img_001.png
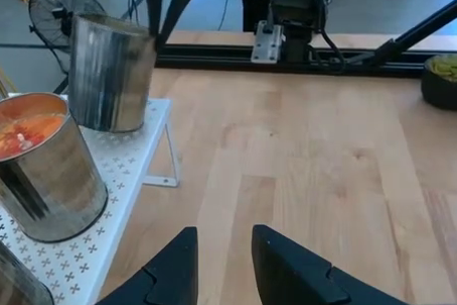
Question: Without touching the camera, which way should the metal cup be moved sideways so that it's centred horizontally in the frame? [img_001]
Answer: right

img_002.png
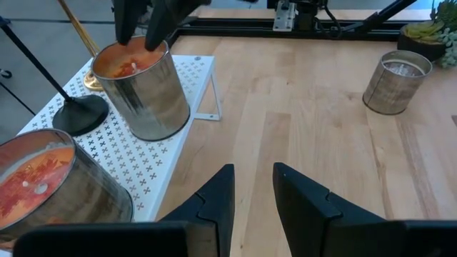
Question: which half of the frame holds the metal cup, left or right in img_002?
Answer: right

